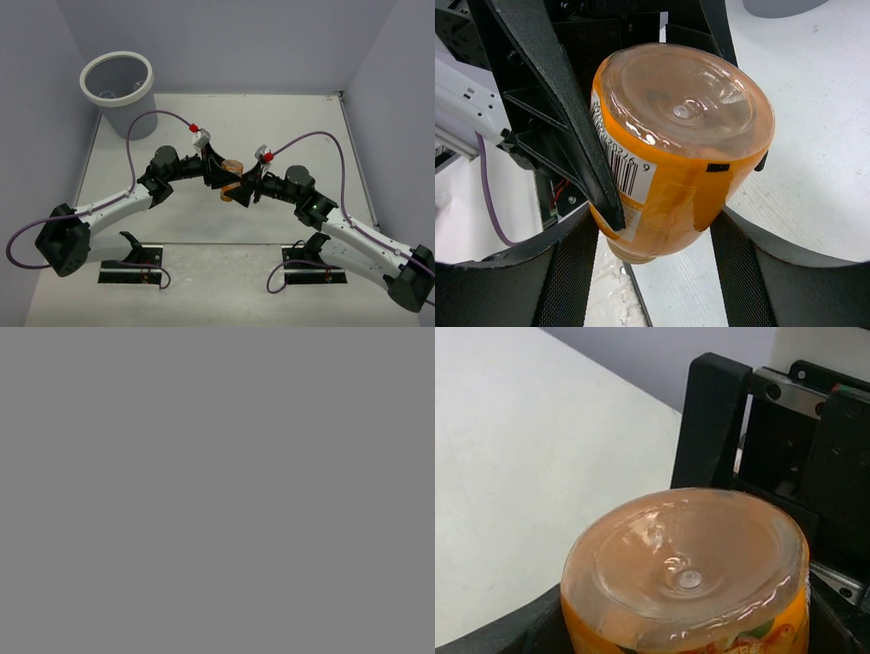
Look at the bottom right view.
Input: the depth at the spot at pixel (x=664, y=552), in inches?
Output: 4.8 in
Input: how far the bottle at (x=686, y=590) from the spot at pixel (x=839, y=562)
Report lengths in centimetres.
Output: 8.9 cm
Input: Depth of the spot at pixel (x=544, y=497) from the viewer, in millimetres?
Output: 480 mm
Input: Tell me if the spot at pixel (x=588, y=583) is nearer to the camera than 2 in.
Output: no
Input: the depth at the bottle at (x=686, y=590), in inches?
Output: 4.2 in
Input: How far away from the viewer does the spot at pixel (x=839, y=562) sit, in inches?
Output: 6.7 in
